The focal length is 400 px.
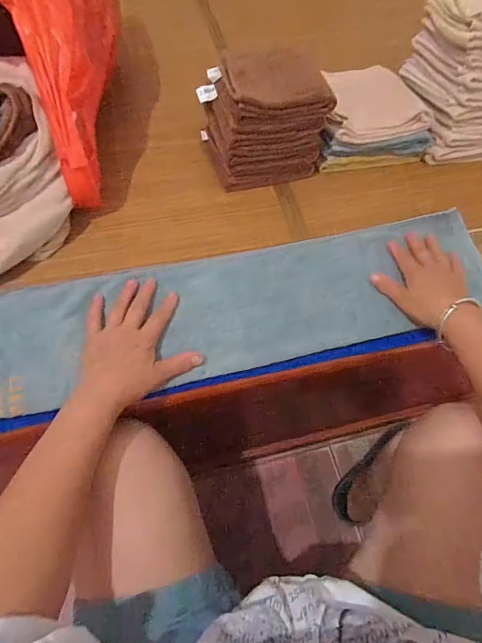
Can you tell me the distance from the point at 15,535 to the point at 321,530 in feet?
2.042

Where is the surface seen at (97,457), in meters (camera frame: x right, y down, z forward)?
(-0.136, 0.129, 0.387)

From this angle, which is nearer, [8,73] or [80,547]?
[80,547]

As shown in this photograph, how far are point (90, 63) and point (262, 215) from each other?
0.298 metres

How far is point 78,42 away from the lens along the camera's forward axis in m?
0.485

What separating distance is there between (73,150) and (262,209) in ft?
0.865

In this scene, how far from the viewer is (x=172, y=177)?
61.5cm

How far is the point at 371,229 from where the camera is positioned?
56.8 centimetres

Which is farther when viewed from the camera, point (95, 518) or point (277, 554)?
point (277, 554)

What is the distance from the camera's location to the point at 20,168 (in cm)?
46.6

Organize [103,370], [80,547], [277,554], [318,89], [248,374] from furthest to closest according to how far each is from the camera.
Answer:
1. [277,554]
2. [318,89]
3. [248,374]
4. [103,370]
5. [80,547]

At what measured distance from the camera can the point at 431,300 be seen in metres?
0.488

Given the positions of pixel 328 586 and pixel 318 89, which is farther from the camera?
pixel 318 89

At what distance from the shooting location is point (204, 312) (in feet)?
1.643

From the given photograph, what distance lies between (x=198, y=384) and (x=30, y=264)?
0.858 ft

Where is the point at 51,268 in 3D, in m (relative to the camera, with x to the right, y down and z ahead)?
(-0.236, -0.067, 0.503)

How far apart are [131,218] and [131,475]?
33.9 cm

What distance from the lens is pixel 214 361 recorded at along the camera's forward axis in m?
0.479

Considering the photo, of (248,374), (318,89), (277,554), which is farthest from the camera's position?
(277,554)

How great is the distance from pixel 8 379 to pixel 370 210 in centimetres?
53.7

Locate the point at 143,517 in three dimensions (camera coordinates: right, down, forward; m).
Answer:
(-0.101, 0.205, 0.427)

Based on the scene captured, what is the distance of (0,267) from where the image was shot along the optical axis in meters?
0.492

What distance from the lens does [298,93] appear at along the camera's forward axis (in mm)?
544
